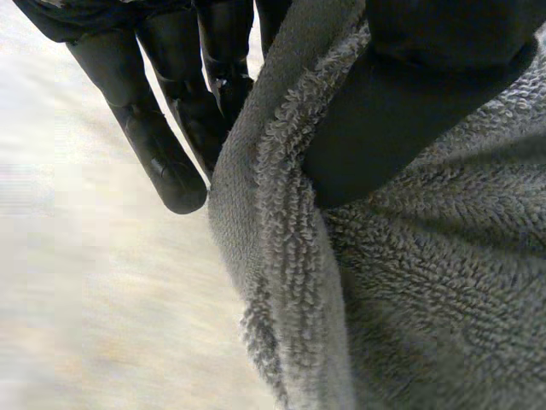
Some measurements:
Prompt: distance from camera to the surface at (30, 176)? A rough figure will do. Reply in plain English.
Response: Its depth is about 22 inches.

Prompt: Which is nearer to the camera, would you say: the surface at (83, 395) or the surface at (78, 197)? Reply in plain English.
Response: It looks like the surface at (83, 395) is nearer.

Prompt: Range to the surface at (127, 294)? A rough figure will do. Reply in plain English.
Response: 21 inches from the camera.

